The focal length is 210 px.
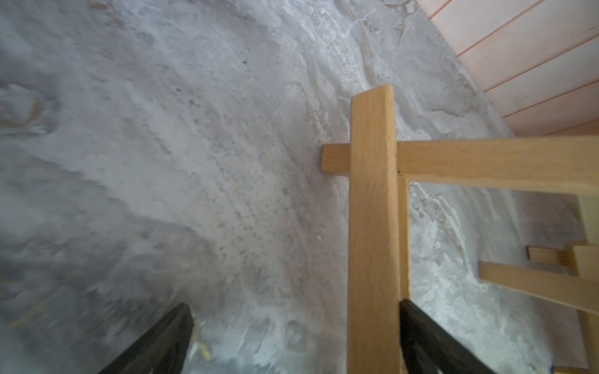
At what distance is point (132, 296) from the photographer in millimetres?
93

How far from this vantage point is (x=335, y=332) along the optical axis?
13.6 centimetres

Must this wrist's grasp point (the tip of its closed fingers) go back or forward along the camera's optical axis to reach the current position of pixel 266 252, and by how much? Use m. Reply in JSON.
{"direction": "forward", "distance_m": 0.027}

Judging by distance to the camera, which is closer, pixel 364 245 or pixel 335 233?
pixel 364 245

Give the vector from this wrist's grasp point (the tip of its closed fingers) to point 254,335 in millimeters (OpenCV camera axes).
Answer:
(-22, 23, 18)

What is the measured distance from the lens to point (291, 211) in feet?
0.44

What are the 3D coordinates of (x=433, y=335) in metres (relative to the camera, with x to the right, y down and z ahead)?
(0.047, 0.046, 0.071)

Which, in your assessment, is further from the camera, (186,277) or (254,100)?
(254,100)

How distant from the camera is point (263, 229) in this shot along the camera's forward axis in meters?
0.12

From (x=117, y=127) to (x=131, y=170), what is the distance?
0.065 feet

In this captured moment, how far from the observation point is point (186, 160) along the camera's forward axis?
0.11 metres

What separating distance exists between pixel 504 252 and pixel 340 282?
0.24 meters

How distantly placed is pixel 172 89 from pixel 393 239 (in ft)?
0.42

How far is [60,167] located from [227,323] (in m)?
0.10

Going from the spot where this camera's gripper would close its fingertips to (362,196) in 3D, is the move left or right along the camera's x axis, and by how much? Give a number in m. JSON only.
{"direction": "right", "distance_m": 0.030}

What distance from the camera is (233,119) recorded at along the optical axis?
12.3 cm

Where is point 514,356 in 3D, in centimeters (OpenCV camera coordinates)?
(24.1, 16.9, 22.8)

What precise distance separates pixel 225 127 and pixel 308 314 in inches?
4.57

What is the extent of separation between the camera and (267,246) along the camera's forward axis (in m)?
0.12

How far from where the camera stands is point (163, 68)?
0.11 m

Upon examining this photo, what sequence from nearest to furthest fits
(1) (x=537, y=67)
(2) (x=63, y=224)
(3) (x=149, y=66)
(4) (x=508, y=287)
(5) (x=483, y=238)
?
(2) (x=63, y=224) → (3) (x=149, y=66) → (4) (x=508, y=287) → (5) (x=483, y=238) → (1) (x=537, y=67)

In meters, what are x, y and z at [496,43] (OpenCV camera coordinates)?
(0.253, -0.173, 0.263)

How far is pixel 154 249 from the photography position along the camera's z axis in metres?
0.10

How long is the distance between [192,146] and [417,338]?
0.423ft

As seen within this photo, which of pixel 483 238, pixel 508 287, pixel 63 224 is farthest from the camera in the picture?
pixel 483 238

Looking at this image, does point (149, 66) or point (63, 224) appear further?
point (149, 66)

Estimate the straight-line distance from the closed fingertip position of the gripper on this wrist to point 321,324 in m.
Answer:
0.05
